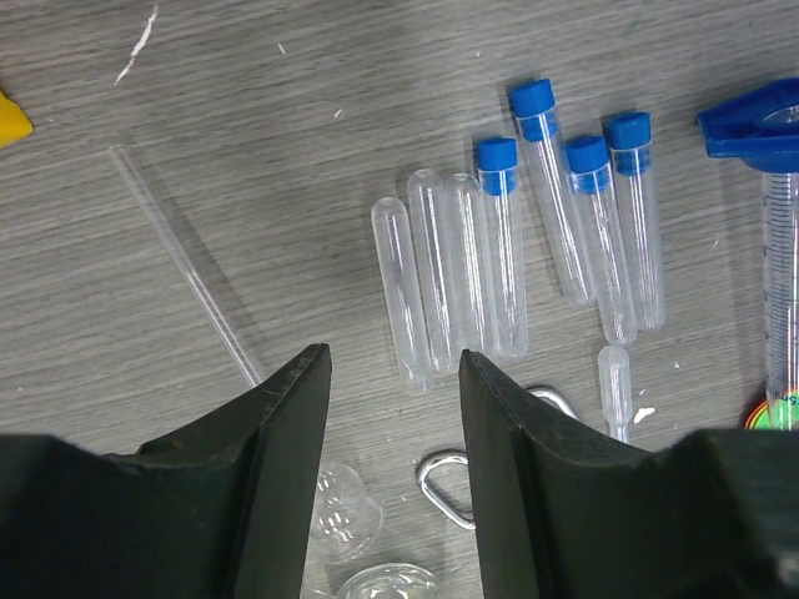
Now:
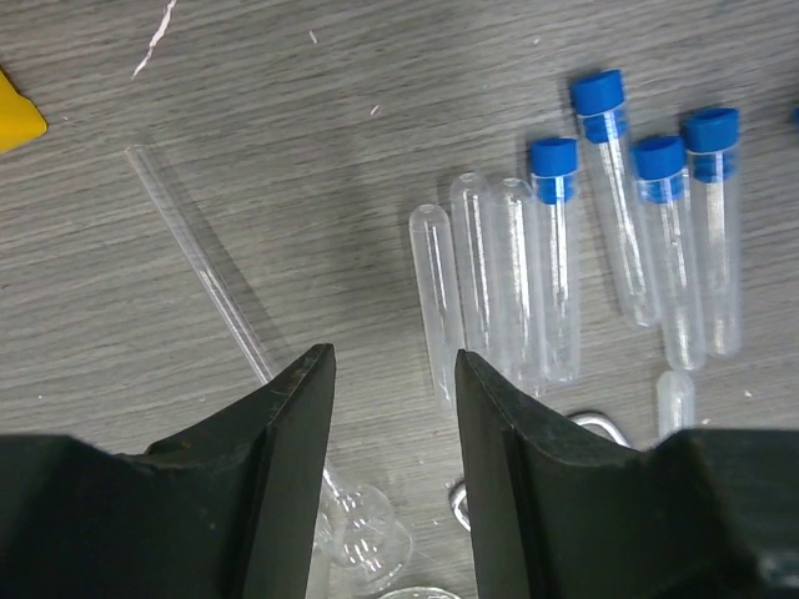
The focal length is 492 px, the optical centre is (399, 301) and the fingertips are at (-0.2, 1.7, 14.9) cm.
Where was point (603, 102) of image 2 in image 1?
[537, 106]
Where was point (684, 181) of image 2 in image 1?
[608, 174]
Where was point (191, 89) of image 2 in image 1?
[170, 94]
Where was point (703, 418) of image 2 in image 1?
[639, 389]
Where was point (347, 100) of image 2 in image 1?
[313, 104]
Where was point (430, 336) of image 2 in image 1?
[393, 319]
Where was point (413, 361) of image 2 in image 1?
[378, 343]
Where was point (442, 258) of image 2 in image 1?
[402, 247]
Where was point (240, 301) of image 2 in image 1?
[217, 290]
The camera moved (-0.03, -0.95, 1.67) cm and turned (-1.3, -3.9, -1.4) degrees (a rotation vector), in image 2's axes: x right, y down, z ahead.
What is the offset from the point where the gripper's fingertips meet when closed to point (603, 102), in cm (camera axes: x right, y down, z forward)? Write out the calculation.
Same point in image 1: (537, 106)
Lens distortion: small
With the camera's turn undone = (537, 106) rotated by (1.3, 3.9, 1.4) degrees = (580, 92)
Parallax in x = 580 - 603 = -23 px
Pixels from centre = 580 - 399 = 181 px
Depth = (focal length × move right - pixels from centre × move ahead) / parallax = (492 × (-0.03) - 181 × 1.67) / (-23) = (-14.76 - 302.27) / (-23) = -317.03 / (-23) = 13.8 cm
Right of the camera = (x - centre x) × depth / focal length = (603 - 399) × 13.8 / 492 = 5.7 cm
Down from the camera = (y - centre y) × depth / focal length = (102 - 301) × 13.8 / 492 = -5.6 cm
From the fingertips = (right, down, depth) - fingertips = (5.7, -5.6, 13.8) - (-0.2, 1.7, 14.9) = (5.9, -7.3, -1.1) cm
Would closing now pinch that exact spot? no
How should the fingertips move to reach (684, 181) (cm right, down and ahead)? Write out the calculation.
Same point in image 1: (608, 174)
Lens distortion: small
With the camera's turn undone = (608, 174) rotated by (1.3, 3.9, 1.4) degrees = (654, 163)
Parallax in x = 654 - 684 = -30 px
Pixels from centre = 654 - 399 = 255 px
Depth = (focal length × move right - pixels from centre × move ahead) / parallax = (492 × (-0.03) - 255 × 1.67) / (-30) = (-14.76 - 425.85) / (-30) = -440.61 / (-30) = 14.7 cm
Right of the camera = (x - centre x) × depth / focal length = (684 - 399) × 14.7 / 492 = 8.5 cm
Down from the camera = (y - centre y) × depth / focal length = (181 - 301) × 14.7 / 492 = -3.6 cm
From the fingertips = (right, down, depth) - fingertips = (8.5, -3.6, 14.7) - (-0.2, 1.7, 14.9) = (8.7, -5.3, -0.2) cm
Would closing now pinch that exact spot? no
